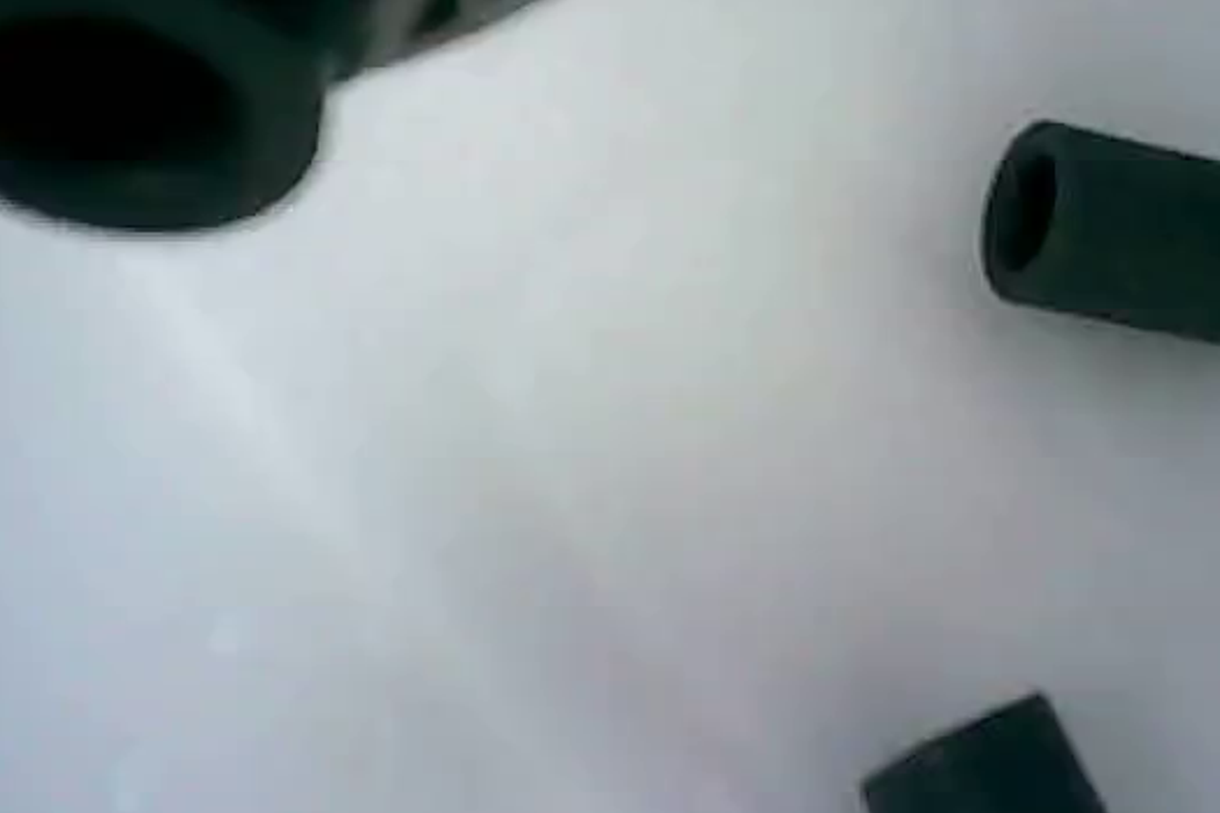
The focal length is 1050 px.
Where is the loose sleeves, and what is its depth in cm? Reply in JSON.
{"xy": [1172, 242], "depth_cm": 10.6}
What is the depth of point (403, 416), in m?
0.099
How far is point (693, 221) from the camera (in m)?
0.112
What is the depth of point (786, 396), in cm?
11.1
